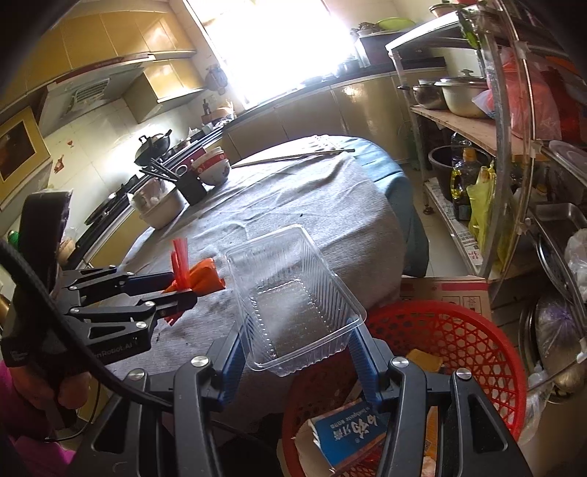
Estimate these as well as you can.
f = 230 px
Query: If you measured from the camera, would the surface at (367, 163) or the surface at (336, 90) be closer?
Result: surface at (367, 163)
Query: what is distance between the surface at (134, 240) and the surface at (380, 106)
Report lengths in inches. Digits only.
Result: 63.7
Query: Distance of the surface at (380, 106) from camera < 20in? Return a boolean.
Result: false
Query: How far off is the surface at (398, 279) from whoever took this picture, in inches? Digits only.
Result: 9.3
